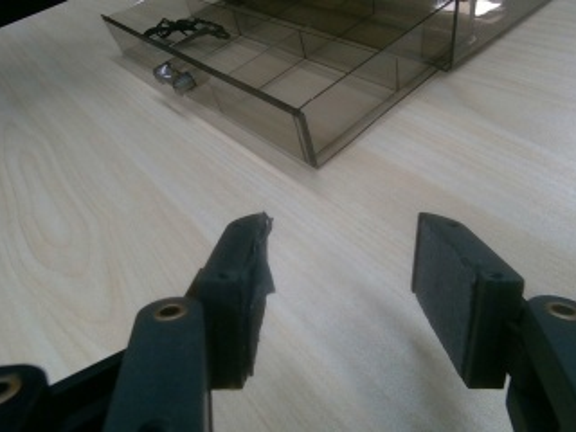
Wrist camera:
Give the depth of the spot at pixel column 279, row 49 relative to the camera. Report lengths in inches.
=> 10.3
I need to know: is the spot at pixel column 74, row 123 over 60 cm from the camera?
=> No.
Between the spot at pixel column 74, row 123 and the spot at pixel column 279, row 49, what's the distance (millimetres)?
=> 140
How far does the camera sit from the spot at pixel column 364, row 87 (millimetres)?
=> 178
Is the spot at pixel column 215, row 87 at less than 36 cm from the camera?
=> Yes.
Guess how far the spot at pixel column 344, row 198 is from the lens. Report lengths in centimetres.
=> 16.4
